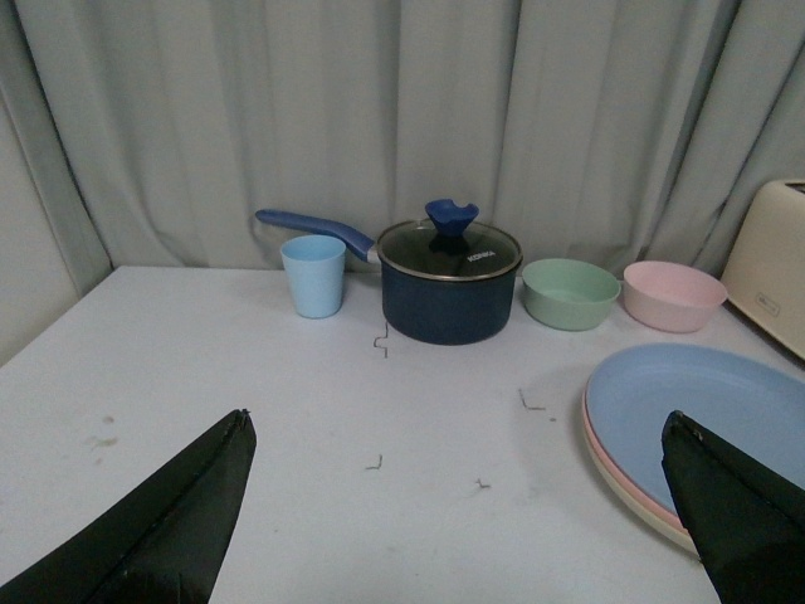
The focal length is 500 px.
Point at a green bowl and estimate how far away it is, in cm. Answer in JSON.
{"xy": [569, 308], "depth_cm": 58.6}
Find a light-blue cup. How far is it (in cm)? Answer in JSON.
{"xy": [317, 277], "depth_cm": 58.4}
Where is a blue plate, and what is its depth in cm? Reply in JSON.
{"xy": [750, 403], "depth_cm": 47.0}
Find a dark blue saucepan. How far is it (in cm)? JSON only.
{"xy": [476, 258], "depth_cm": 55.3}
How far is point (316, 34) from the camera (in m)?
0.527
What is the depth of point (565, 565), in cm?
34.9
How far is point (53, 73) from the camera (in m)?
0.553
